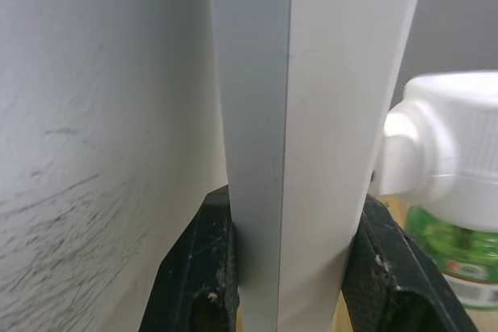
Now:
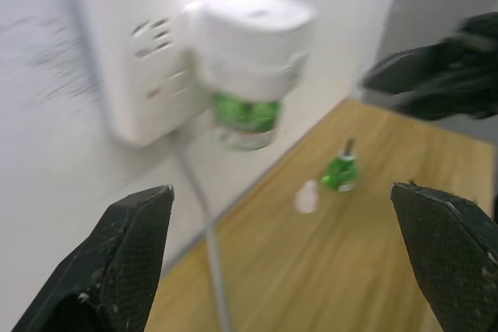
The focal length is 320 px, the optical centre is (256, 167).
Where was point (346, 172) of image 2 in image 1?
hidden
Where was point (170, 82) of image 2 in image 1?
hidden
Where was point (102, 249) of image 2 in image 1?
on the gripper
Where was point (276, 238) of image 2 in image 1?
out of view
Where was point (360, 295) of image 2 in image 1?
out of view
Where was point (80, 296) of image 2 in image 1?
on the gripper
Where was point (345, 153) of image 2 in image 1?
hidden
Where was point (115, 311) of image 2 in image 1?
on the gripper
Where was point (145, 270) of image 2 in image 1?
on the gripper
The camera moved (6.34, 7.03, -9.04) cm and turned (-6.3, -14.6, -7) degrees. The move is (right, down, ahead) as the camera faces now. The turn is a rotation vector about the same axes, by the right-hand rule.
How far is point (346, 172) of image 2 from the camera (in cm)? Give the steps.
Match in image 1: hidden, so can't triangulate
Depth by eye ≈ 42.4 cm
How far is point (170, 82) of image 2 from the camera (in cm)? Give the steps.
Match in image 1: hidden, so can't triangulate
Depth by eye ≈ 21.1 cm
